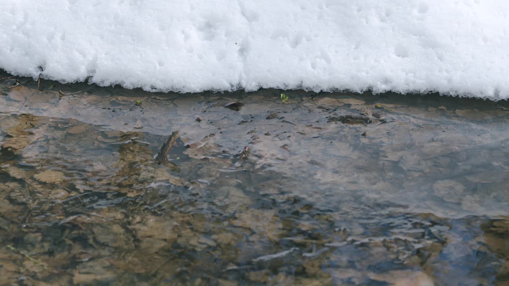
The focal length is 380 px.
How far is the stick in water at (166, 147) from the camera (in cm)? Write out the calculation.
Edge pixels: (174, 131), (159, 163)
Actual size ≈ 31.0 cm
Size in pixels = √((174 - 159)² + (163 - 131)²) = 35 px
Depth = focal length · actual size / size in pixels = 380 · 31.0 / 35 = 336.6 cm
